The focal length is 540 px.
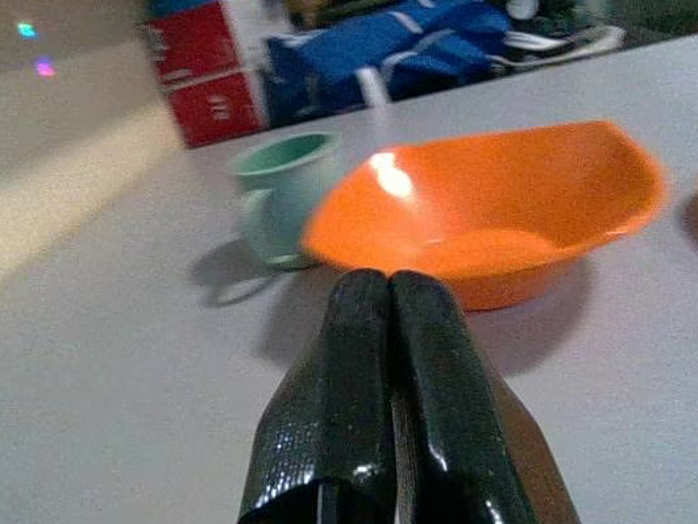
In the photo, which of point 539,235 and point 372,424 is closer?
point 372,424

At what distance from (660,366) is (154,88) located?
0.837 meters

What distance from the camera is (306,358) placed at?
2.94 inches

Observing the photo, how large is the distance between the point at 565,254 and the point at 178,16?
0.799 meters

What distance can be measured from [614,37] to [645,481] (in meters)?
0.774

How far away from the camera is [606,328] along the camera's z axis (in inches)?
10.21

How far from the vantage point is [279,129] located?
82.3 centimetres

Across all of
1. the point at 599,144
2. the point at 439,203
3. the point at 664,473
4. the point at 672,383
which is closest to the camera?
the point at 664,473

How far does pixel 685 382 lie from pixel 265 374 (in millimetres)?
199

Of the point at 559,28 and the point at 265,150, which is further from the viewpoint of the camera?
the point at 559,28

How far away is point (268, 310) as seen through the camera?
0.356 m

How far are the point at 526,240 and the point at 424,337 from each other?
286 millimetres

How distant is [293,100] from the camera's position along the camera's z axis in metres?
0.874

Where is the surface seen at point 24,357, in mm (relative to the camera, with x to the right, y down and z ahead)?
(-238, 70, 386)

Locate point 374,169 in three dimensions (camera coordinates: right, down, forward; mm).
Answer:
(18, -66, 378)

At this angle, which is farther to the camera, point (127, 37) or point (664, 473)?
point (127, 37)

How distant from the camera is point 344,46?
0.790 metres

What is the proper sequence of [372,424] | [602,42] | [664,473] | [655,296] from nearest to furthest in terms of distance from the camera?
[372,424], [664,473], [655,296], [602,42]

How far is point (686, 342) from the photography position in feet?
0.787

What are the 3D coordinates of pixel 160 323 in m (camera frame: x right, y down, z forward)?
(-0.134, 0.043, 0.378)

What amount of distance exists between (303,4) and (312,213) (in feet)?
3.162

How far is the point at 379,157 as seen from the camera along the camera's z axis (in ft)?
1.258

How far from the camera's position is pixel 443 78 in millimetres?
807
